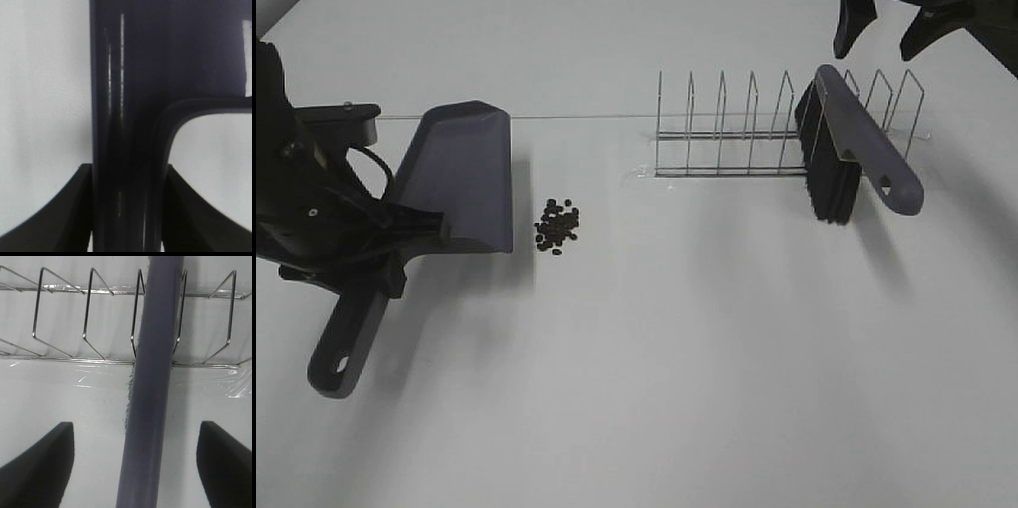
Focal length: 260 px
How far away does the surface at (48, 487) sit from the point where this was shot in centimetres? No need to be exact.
9 centimetres
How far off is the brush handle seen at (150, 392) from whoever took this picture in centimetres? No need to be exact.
21 centimetres
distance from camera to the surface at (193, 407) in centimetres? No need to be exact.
30 centimetres
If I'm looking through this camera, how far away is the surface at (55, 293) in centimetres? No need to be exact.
31 centimetres
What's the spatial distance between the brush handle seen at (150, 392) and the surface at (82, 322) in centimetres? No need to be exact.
15 centimetres
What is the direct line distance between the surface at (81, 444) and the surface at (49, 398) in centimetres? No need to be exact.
6 centimetres
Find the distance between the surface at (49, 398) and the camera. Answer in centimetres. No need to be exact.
31 centimetres
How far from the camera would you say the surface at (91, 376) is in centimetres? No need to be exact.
31 centimetres
